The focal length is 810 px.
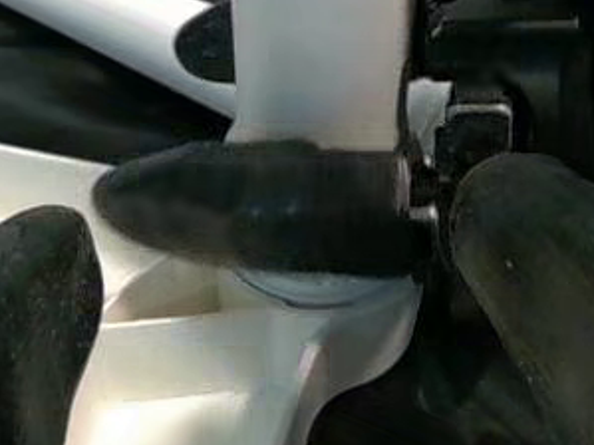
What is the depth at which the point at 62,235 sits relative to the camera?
0.092 m

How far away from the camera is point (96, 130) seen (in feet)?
0.909

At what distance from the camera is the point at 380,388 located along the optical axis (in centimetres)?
21.8

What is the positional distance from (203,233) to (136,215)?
0.75 inches

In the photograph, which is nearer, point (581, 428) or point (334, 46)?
point (581, 428)

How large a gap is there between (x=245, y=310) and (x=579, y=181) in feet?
0.386

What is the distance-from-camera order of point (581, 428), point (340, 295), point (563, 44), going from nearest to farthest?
point (581, 428) → point (563, 44) → point (340, 295)

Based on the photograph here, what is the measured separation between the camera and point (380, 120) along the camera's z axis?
173 millimetres

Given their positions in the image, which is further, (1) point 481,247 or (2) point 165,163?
(2) point 165,163

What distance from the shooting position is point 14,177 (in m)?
0.241

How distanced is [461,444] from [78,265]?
0.139 metres

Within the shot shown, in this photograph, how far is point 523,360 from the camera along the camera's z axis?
0.306ft

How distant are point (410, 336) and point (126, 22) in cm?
15.0

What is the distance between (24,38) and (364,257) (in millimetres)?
211

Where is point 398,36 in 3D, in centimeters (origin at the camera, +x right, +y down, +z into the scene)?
(2.1, -3.8, 16.5)

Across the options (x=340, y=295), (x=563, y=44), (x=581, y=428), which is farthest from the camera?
(x=340, y=295)

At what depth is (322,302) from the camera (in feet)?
0.635

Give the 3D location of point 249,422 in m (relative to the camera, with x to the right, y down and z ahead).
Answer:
(-0.011, 0.044, 0.187)

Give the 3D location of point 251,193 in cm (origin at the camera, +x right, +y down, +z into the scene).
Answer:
(-0.9, -0.6, 16.8)

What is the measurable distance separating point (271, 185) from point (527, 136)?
0.167 feet

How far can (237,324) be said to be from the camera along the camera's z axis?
194mm

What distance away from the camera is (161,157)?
0.182 metres
